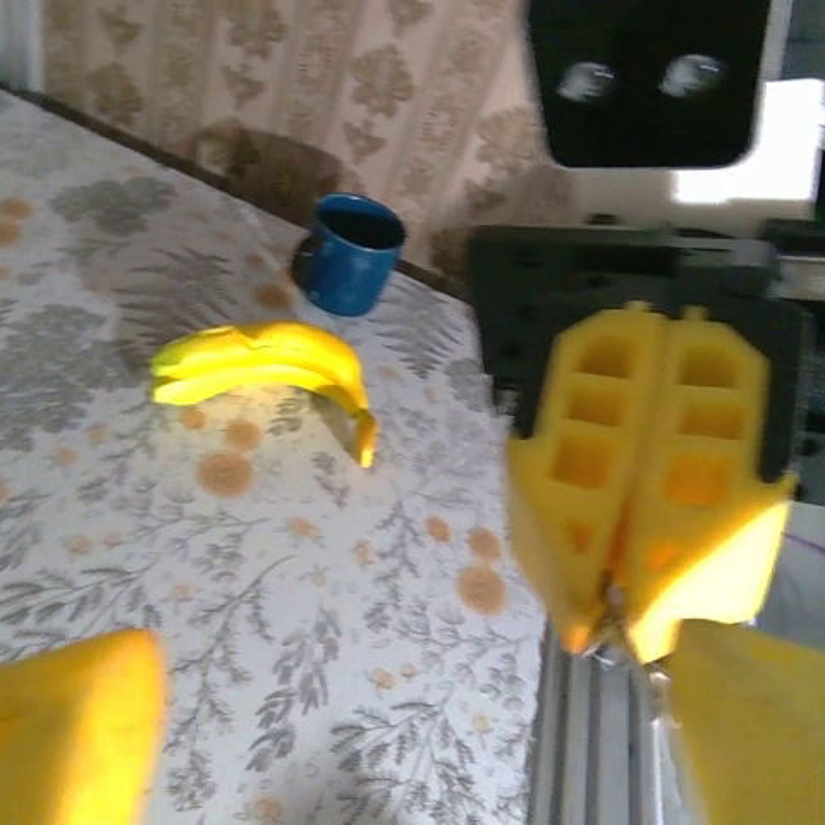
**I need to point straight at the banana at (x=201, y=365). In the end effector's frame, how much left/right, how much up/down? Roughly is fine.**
6 inches left, 4 inches down.

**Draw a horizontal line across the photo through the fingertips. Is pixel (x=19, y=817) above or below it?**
Below.

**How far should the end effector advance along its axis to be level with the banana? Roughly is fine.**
15 inches.

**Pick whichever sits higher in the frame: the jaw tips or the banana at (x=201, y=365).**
The banana at (x=201, y=365).

